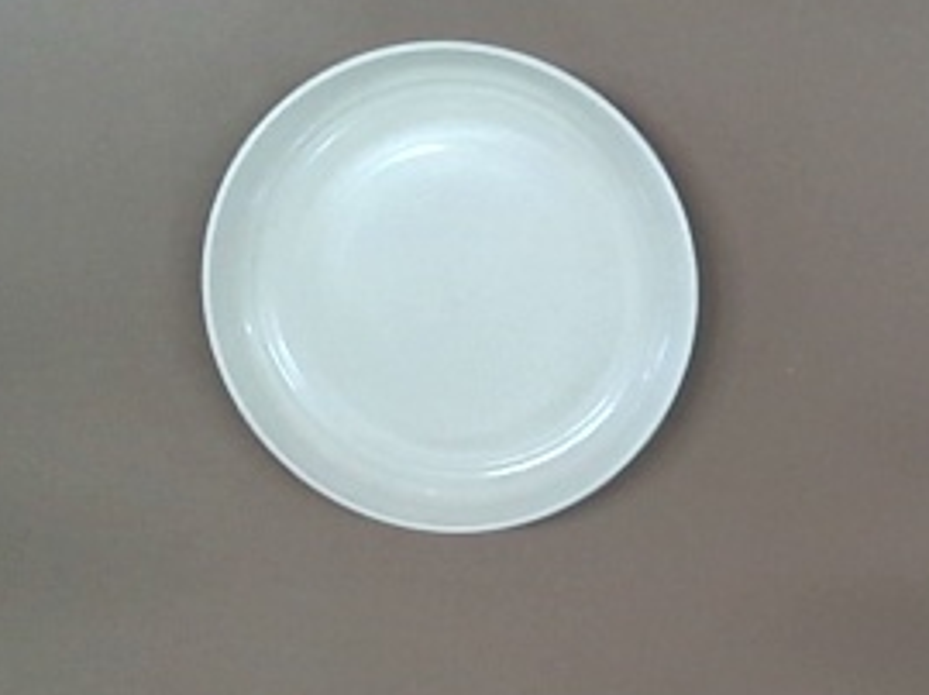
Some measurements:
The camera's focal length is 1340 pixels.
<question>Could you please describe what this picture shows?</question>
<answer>A pale, glossy round dish with a raised rim sits empty on a plain grey-brown surface, seen from above.</answer>
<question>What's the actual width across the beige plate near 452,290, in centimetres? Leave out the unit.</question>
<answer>20.1</answer>
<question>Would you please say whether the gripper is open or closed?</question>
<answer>Can't tell; it's out of view.</answer>
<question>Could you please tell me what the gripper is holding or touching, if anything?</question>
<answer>Nothing; no gripper is visible.</answer>
